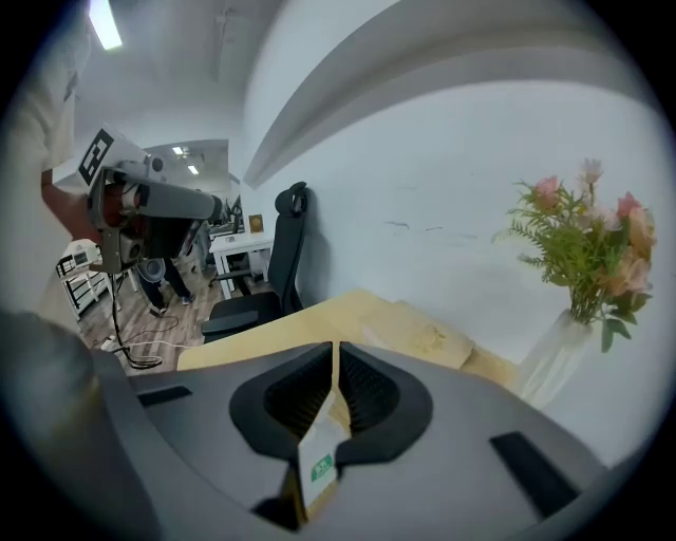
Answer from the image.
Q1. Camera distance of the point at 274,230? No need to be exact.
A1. around 57 in

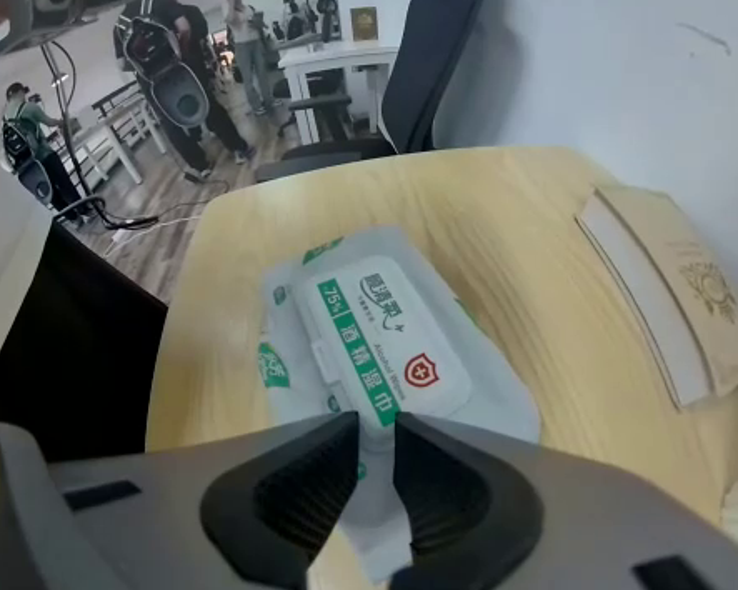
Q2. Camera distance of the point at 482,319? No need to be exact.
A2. around 7 in

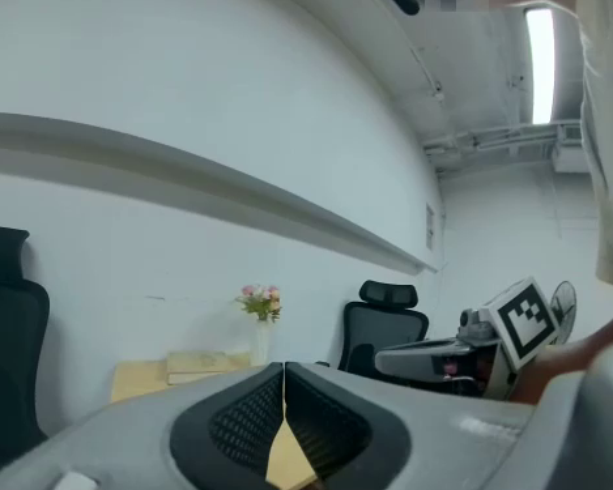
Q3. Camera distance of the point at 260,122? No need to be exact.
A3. around 30 in

